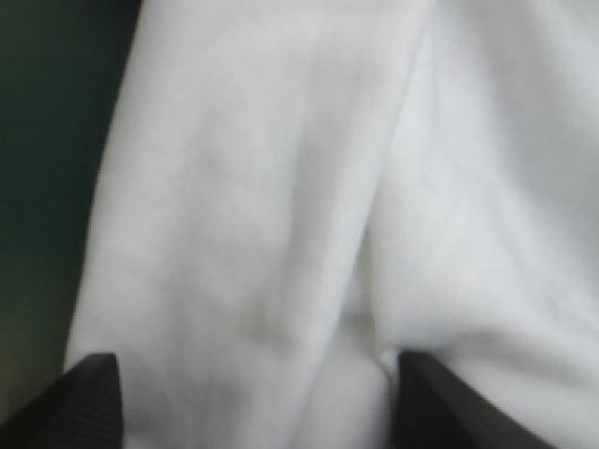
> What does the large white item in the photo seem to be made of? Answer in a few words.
Soft fabric or cloth
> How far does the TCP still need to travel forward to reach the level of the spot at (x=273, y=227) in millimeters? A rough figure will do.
Estimated 6 millimeters.
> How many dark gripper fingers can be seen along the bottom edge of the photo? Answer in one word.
Two
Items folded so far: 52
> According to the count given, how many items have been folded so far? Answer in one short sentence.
So far, 52 items have been folded.
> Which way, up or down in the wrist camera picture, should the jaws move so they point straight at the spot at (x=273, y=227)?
Up, in the image.
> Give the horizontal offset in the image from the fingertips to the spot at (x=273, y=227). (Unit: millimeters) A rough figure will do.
That's 2 millimeters to the right.
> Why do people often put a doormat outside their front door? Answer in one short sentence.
A doormat lets people wipe dirt off their shoes before going inside.
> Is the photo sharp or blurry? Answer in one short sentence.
The photo is blurry.
